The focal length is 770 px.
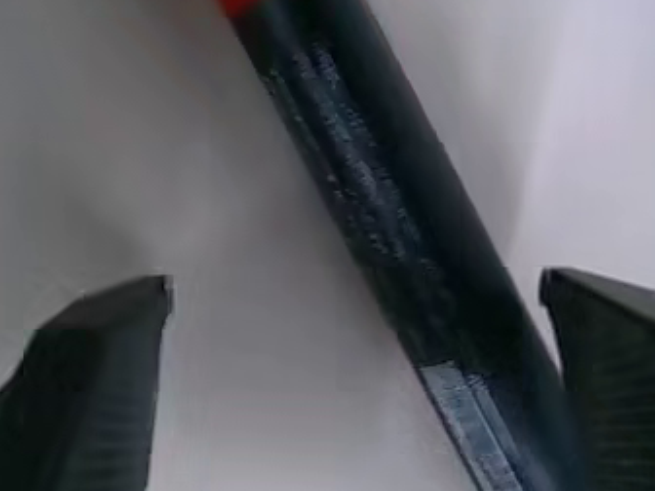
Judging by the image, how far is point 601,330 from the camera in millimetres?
83

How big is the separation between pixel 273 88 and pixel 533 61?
0.137 feet

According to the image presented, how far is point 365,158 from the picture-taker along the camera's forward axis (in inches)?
3.66

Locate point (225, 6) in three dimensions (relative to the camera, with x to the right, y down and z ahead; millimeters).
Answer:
(-12, -29, 93)

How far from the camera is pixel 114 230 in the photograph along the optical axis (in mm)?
102

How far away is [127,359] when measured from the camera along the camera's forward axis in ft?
0.26

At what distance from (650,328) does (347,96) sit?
0.04 meters

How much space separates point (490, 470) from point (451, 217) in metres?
0.03

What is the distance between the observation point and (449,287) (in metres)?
0.10

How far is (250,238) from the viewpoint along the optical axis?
10.6cm

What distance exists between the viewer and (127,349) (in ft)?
0.26

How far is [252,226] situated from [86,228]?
0.02 metres

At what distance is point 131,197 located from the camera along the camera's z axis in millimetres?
103

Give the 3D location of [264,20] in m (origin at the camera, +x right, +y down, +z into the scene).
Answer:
(-0.008, -0.027, 0.090)

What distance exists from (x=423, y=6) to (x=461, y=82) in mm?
12

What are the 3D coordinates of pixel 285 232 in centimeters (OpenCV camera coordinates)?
(-0.6, -0.2, 10.8)

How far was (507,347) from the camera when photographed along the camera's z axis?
97 mm
